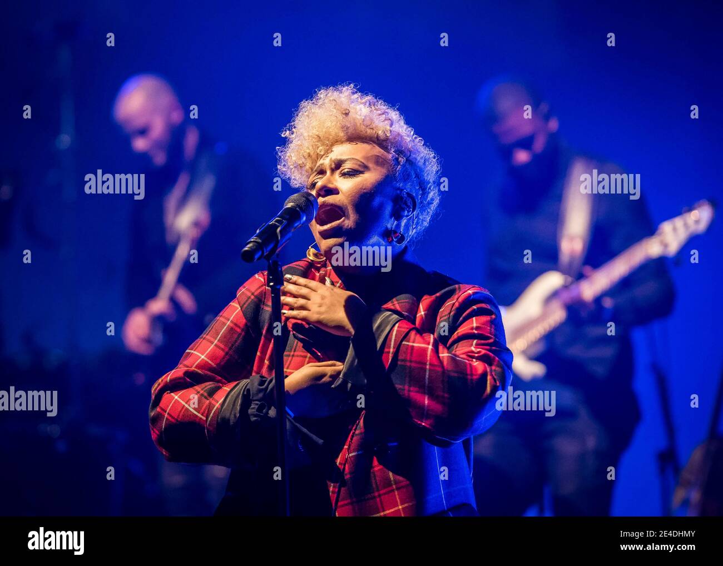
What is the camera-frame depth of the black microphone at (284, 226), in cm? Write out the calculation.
Edge pixels: (246, 262), (314, 195)
Actual size parallel to the image plane ~ 24.1 cm
Size in the image = sqrt((314 - 246)**2 + (262 - 195)**2) = 95 px
Focal length ~ 670 px
Depth = focal length * actual size / size in the image = 670 * 24.1 / 95 = 170.0 cm
